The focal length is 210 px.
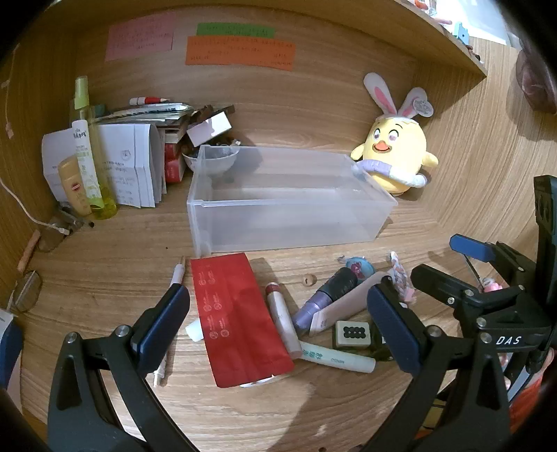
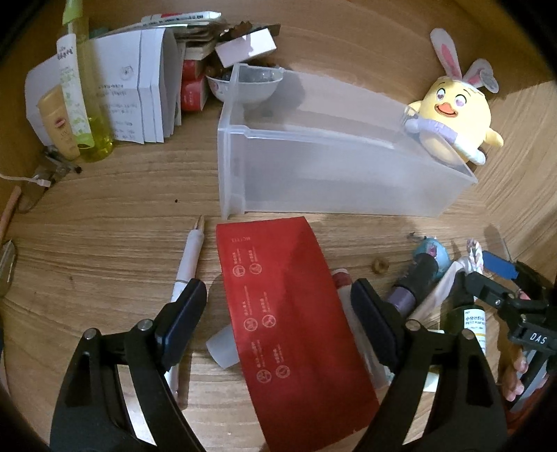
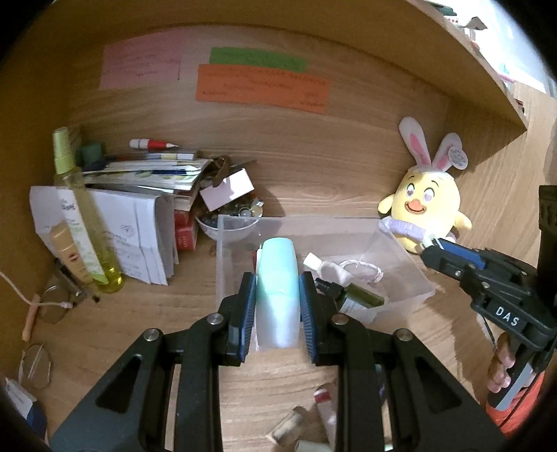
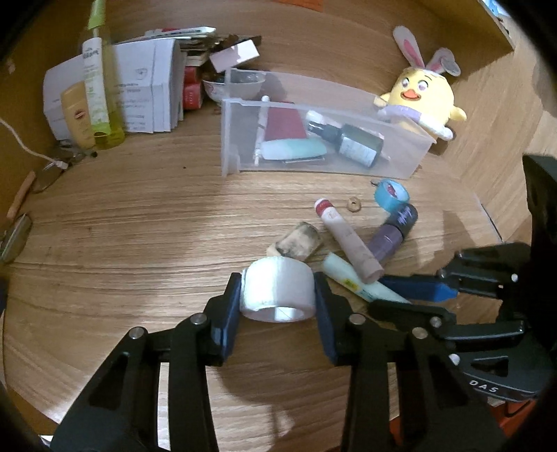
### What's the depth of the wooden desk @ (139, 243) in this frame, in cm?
approximately 13.8 centimeters

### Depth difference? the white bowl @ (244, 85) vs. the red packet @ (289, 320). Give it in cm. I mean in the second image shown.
approximately 12.3 centimeters

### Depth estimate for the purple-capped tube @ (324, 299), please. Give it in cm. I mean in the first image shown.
approximately 18.9 centimeters

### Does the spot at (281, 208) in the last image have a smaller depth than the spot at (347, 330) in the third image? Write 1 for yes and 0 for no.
0

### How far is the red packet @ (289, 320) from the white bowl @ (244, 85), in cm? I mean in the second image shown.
approximately 24.3 centimeters

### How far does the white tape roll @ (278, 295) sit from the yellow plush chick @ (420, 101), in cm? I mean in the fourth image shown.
approximately 43.4 centimeters

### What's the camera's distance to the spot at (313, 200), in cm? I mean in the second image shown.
approximately 16.4 centimeters

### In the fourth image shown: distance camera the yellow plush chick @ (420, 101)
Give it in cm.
approximately 29.2 centimeters

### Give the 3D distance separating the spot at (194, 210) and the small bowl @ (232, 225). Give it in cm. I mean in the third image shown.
approximately 6.6 centimeters

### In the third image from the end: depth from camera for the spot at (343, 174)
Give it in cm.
approximately 14.0 centimeters

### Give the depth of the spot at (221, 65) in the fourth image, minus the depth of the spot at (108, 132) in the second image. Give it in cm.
7.5 centimeters

